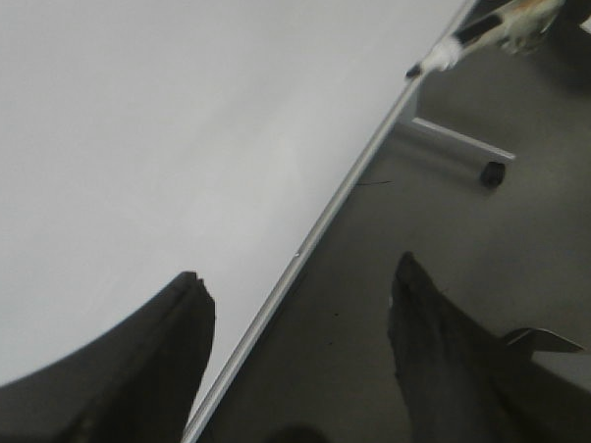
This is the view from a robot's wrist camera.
### What's the z-distance of pixel (65,122) from the camera, in inches? Tell me briefly.
Estimated at 13.3 inches.

### what's the real distance pixel (194,323) to pixel (474,395)
Measure in inches. Tell me briefly.
Roughly 2.4 inches.

### the depth at pixel (224,330), in inches? Tell me briefly.
I'd estimate 18.2 inches.

### Who is nearer to the camera, pixel (581,349) or pixel (194,323)? Tell me briefly.
That would be pixel (194,323).

### Depth of pixel (474,395) from the viewer, in inches? Tell me briefly.
That's 3.1 inches.

